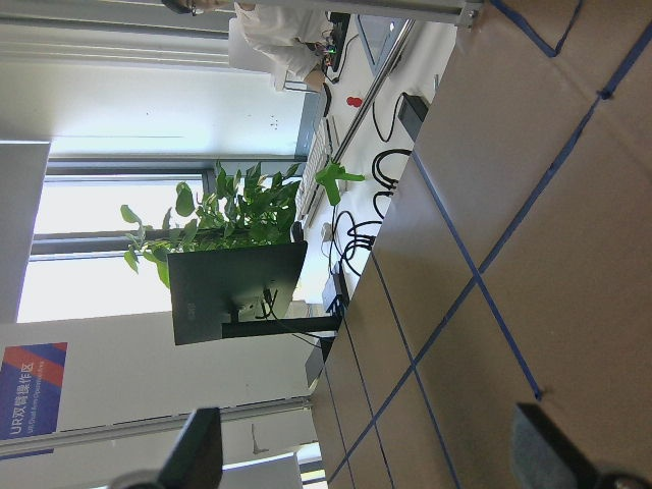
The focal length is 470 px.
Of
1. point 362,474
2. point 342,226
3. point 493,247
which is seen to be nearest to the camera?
point 493,247

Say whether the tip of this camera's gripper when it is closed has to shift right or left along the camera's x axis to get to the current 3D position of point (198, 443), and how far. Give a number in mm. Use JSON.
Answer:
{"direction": "left", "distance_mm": 45}

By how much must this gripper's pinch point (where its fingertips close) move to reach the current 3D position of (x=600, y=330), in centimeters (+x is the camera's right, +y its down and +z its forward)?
(22.6, 1.7, 25.2)

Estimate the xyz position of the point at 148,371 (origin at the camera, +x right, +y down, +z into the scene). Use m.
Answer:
(-0.977, 0.689, 2.574)

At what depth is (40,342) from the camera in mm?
2542

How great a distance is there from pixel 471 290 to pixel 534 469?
48.4cm

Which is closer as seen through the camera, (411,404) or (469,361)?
(469,361)

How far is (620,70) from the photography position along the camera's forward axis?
379 mm

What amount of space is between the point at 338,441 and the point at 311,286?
558mm

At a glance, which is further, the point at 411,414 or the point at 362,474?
the point at 362,474

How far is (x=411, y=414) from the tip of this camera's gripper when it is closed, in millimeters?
669

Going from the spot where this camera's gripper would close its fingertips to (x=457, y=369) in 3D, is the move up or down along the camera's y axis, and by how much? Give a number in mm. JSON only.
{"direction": "down", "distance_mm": 110}

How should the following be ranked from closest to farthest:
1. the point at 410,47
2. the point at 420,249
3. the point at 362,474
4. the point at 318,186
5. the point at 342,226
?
1. the point at 420,249
2. the point at 410,47
3. the point at 362,474
4. the point at 342,226
5. the point at 318,186

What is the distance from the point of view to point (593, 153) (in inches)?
16.10

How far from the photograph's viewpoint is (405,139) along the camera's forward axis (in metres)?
0.899

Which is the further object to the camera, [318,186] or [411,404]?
[318,186]

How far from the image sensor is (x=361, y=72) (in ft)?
3.564

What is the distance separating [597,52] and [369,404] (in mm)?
758

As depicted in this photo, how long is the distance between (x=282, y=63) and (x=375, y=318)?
3.817 feet

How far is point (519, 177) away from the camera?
0.501 meters

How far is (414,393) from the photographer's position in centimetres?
76.2

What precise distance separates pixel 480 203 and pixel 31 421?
251.2 cm

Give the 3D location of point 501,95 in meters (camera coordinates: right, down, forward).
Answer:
(0.191, -0.164, 0.520)

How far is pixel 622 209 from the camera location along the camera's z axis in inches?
15.15

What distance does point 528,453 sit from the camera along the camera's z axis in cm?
13.2

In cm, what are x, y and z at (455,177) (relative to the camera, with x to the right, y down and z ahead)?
(16.6, -8.7, 61.5)

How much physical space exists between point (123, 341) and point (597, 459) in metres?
2.648
